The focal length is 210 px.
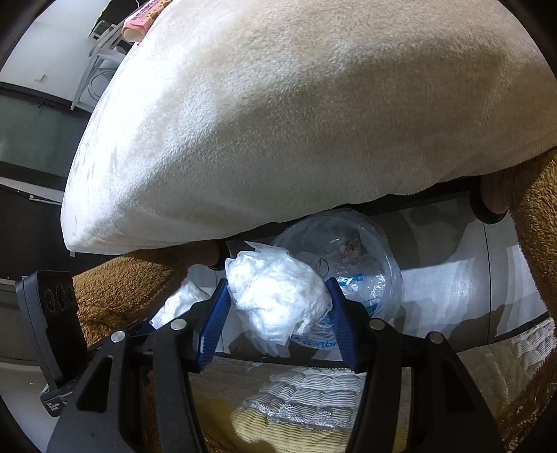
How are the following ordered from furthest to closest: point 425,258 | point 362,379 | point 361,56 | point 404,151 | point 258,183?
point 425,258
point 362,379
point 258,183
point 404,151
point 361,56

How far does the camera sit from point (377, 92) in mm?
64

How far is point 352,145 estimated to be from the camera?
0.10 meters

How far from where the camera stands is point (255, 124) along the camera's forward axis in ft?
0.28

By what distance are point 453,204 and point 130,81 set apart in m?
0.56

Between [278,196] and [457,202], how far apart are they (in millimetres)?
436

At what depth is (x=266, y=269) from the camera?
0.10m

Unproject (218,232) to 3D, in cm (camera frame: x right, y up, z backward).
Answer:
(-6.5, -0.1, -23.8)

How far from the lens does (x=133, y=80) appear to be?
105mm

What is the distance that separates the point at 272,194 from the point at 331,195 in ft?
0.15

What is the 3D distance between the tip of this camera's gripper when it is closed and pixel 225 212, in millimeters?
86

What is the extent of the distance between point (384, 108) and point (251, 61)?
0.06 meters

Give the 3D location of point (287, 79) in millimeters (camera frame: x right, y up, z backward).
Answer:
(5, 57, -66)

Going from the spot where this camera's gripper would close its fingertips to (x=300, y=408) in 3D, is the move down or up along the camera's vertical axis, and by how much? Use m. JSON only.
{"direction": "down", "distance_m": 0.228}

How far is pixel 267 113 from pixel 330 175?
0.06 m

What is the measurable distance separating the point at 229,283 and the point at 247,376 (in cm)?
35.8

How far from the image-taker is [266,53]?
60mm

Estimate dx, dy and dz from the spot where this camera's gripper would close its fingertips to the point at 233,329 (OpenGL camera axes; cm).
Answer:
(-13.7, -27.9, -50.0)

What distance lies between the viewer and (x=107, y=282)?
276mm

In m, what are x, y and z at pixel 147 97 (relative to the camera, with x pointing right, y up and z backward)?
(-0.078, 0.081, -0.093)

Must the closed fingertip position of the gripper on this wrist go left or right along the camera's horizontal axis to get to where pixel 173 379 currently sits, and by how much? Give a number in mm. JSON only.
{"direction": "left", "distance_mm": 31}

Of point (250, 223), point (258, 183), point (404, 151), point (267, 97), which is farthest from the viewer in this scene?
point (250, 223)

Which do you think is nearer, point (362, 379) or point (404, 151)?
point (404, 151)

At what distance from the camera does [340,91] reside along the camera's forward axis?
0.221 feet

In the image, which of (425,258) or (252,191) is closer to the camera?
(252,191)

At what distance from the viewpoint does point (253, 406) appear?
24.6cm

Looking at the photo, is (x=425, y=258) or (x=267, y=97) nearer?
(x=267, y=97)
